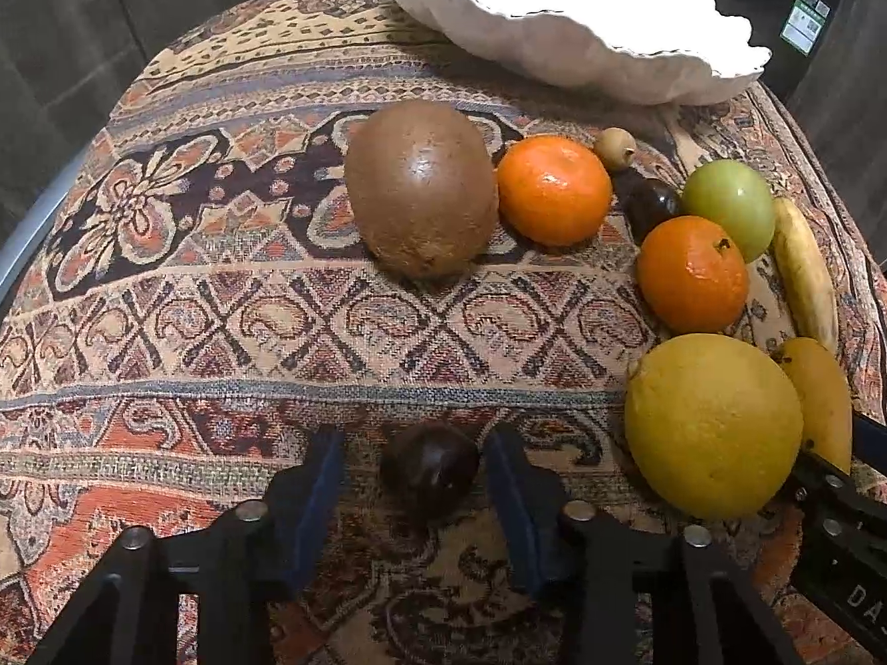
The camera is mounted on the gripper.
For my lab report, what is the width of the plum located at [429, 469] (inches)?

1.1 inches

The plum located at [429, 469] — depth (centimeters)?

10.5 centimeters

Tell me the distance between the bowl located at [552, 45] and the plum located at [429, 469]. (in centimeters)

18.3 centimeters

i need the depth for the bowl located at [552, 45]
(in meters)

0.146 meters

